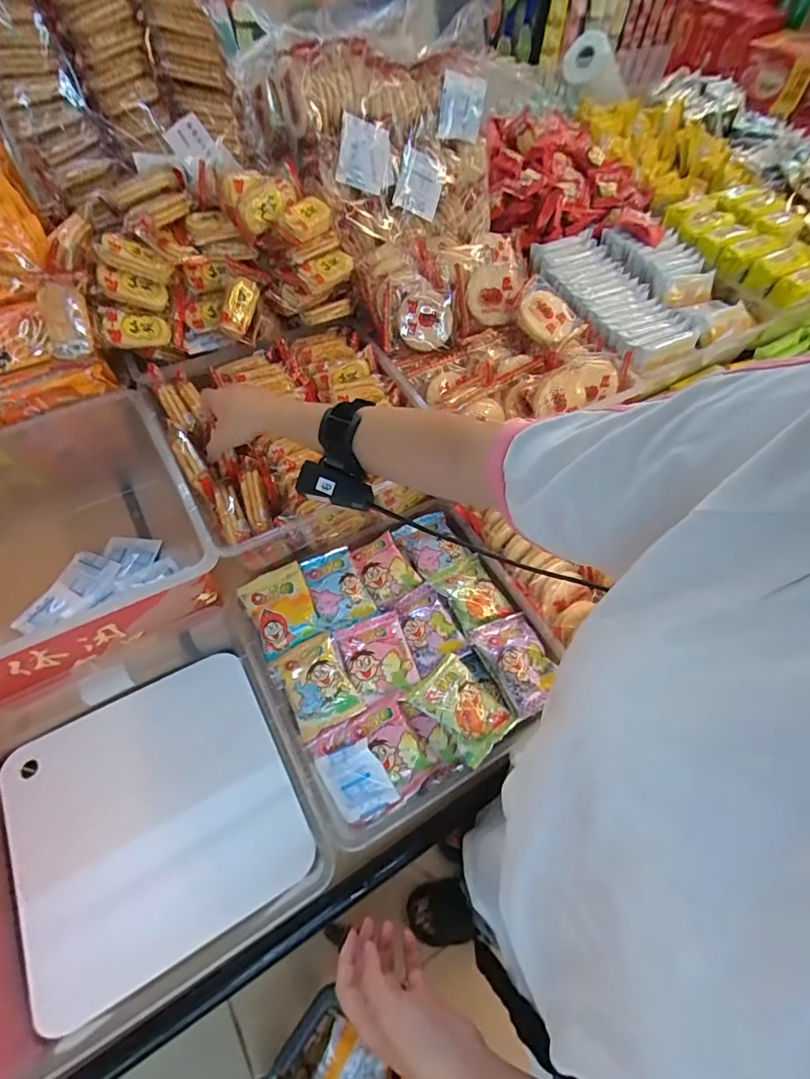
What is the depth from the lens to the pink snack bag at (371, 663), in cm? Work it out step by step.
Opposite edges: (363, 621), (391, 693)
Physical span parallel to the image plane ≈ 8.7 cm
Apparent span = √((391 - 363)² + (693 - 621)²) = 77 px
Focal length ≈ 480 px
Depth = focal length × physical span / apparent span = 480 × 8.7 / 77 = 54.2 cm
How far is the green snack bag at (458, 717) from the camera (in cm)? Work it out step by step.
Opposite edges: (431, 672), (497, 744)
Physical span parallel to the image plane ≈ 10.2 cm
Apparent span = √((497 - 431)² + (744 - 672)²) = 98 px
Depth = focal length × physical span / apparent span = 480 × 10.2 / 98 = 50.0 cm
